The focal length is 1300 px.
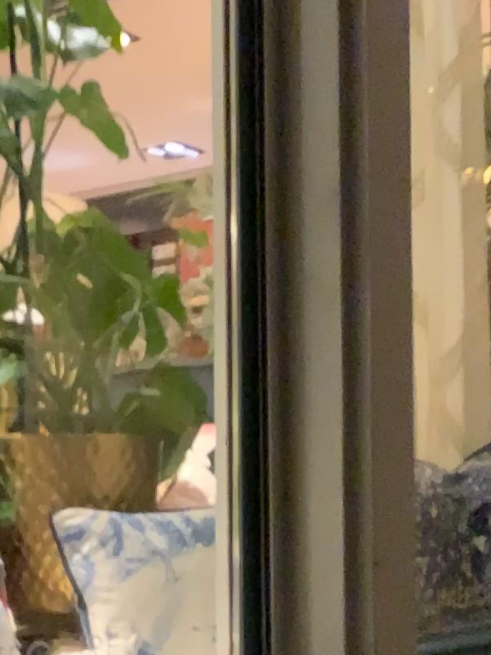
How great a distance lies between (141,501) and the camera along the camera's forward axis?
204cm

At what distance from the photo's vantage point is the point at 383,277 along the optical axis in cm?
167

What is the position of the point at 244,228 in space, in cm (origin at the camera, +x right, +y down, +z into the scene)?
(0, -13, 177)

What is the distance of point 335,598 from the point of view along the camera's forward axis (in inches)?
64.1

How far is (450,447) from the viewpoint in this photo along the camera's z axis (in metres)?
2.81

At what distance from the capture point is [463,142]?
9.48 ft

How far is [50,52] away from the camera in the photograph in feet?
6.41

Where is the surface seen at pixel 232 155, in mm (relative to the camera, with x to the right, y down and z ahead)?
(-17, -229, 1774)

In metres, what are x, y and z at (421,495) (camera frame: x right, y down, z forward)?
(0.31, 0.30, 2.28)

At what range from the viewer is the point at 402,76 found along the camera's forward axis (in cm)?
173

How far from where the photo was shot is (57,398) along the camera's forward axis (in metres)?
2.05

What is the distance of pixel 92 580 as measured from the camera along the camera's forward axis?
1718 mm
